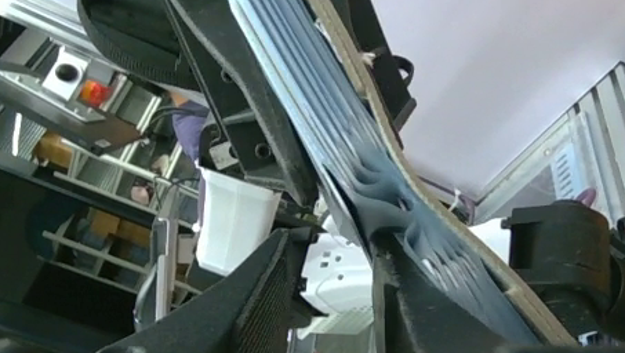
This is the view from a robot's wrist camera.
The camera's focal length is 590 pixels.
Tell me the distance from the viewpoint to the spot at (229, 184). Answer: 41.1 centimetres
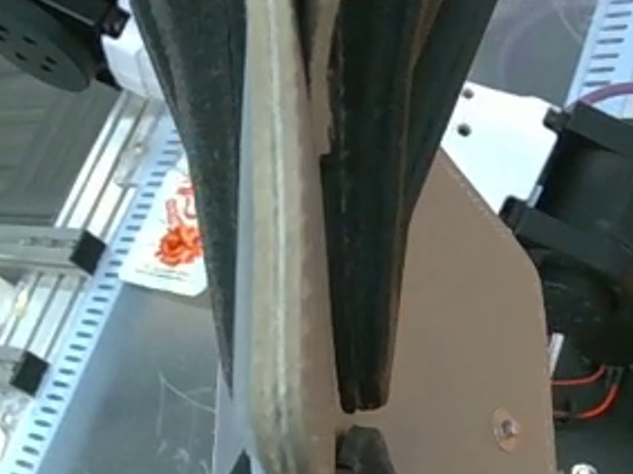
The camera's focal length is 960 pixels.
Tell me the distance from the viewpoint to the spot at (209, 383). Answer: 66.3 centimetres
